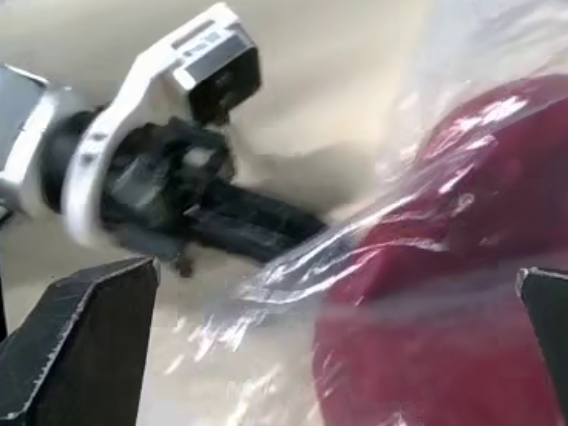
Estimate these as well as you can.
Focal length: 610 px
depth from camera for the spot at (62,340)
In centimetres, please. Reply in plain English.

About 6.8 centimeters.

depth from camera for the spot at (22,193)
In centimetres, please. Reply in plain English.

About 24.4 centimeters.

depth from camera for the spot at (307,28)
In centimetres, please. Reply in plain English.

About 43.3 centimeters.

depth from camera for the spot at (23,263)
In centimetres, please. Reply in plain English.

About 32.4 centimeters.

depth from camera for the spot at (113,221)
In centimetres, please. Reply in plain English.

About 24.1 centimeters.

depth from camera for the spot at (445,130)
In centimetres, please. Reply in plain English.

About 24.8 centimeters.

In this picture, how far from the camera is the spot at (42,172)? In centimetres, please. Reply in plain English.

The spot at (42,172) sits about 24.9 centimeters away.

